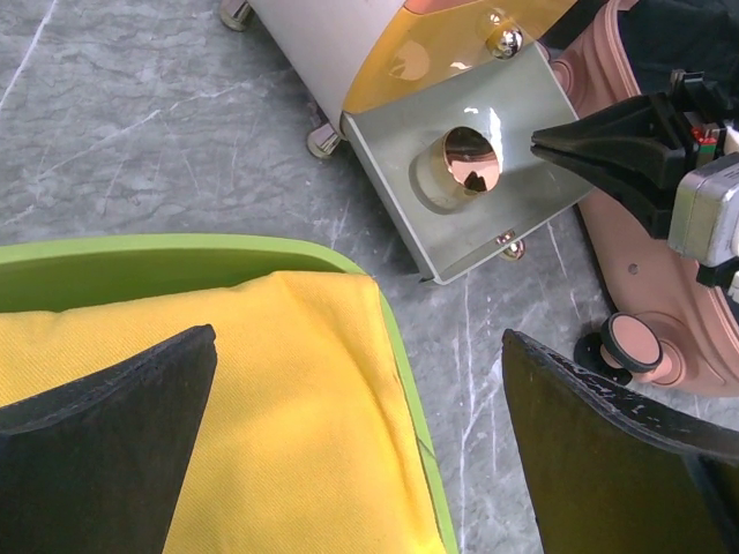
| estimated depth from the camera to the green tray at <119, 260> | 24 centimeters |
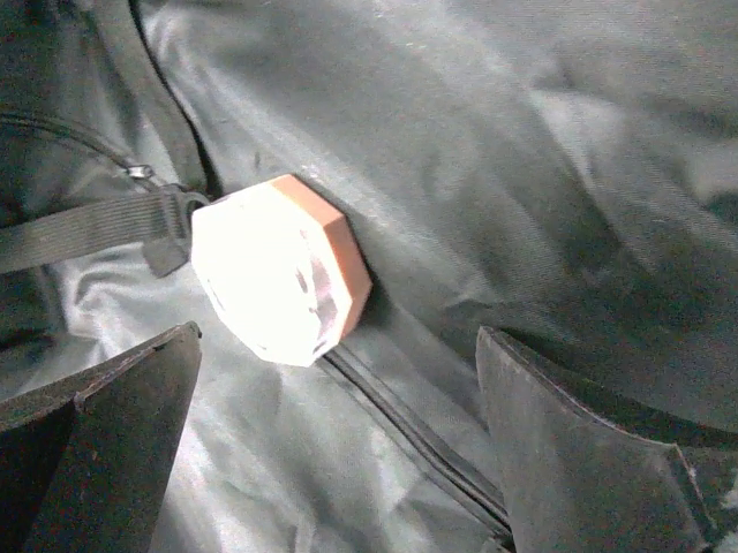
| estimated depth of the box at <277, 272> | 17 centimeters |
